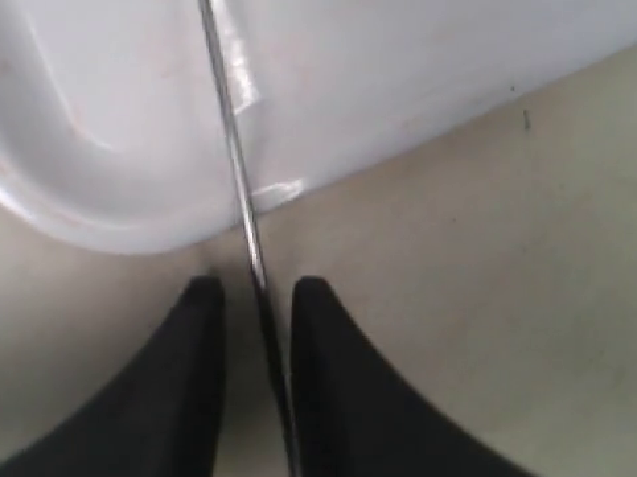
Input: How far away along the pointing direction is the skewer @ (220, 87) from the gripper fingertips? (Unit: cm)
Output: Approximately 2.3 cm
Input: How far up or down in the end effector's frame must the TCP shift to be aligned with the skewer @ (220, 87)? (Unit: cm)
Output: 3.8 cm up
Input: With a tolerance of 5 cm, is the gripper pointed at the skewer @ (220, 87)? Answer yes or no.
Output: Yes
